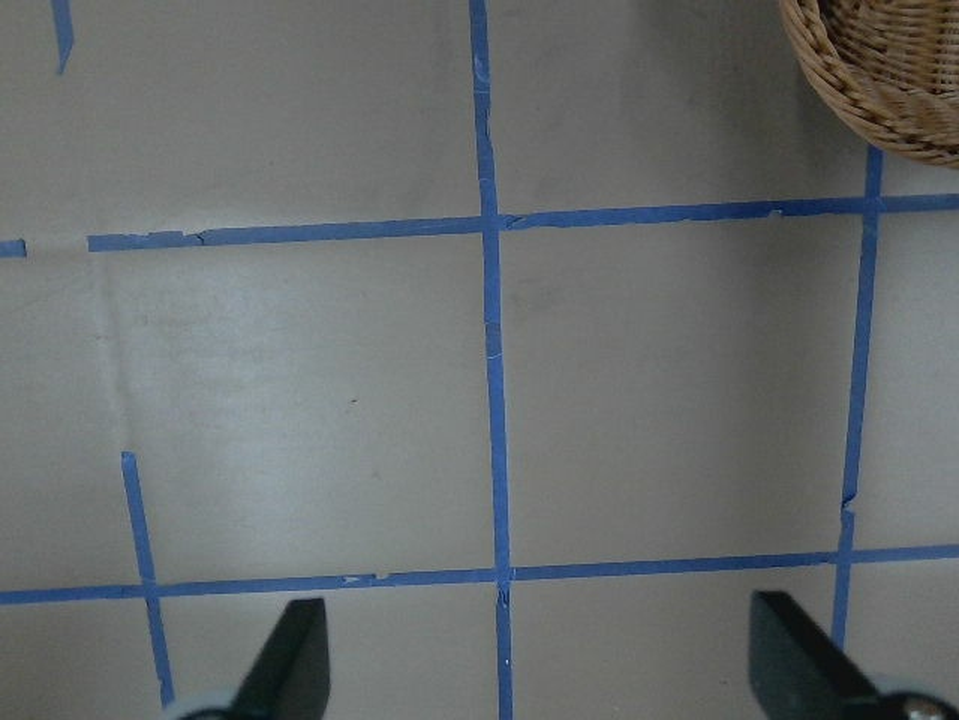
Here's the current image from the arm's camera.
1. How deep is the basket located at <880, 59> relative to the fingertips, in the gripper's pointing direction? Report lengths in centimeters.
about 25.5 cm
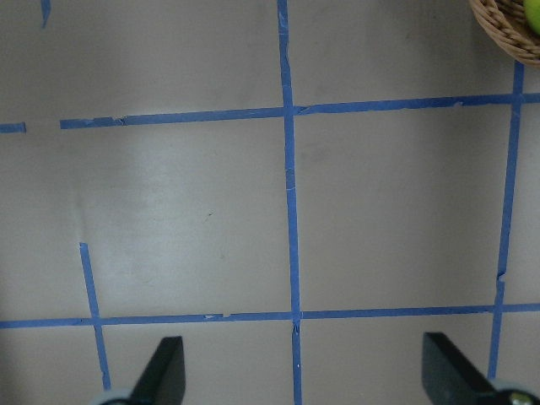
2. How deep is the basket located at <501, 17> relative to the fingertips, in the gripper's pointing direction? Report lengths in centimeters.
about 17.7 cm
